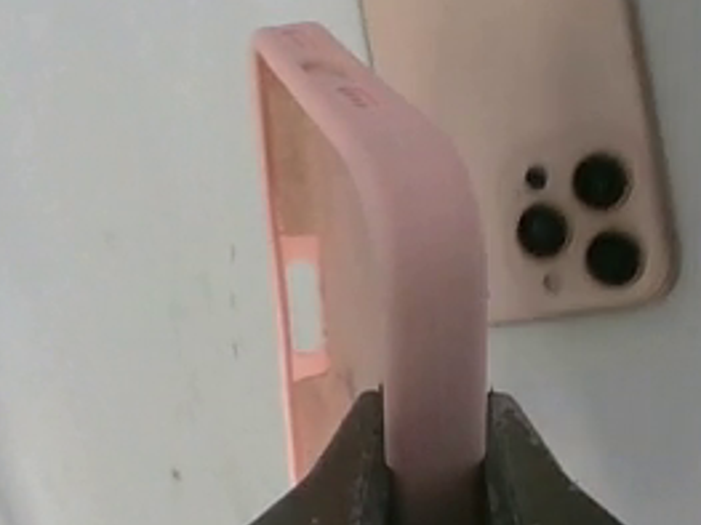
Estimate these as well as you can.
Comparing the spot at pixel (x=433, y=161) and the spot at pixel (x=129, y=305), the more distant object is the spot at pixel (x=129, y=305).
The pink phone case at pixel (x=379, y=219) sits 104 millimeters from the camera.
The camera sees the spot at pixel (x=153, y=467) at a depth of 370 millimeters.
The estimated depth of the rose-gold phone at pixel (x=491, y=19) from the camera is 265 millimeters.
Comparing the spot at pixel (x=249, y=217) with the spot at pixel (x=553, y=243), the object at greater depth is the spot at pixel (x=249, y=217).
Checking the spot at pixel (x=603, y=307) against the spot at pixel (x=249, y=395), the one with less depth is the spot at pixel (x=603, y=307).
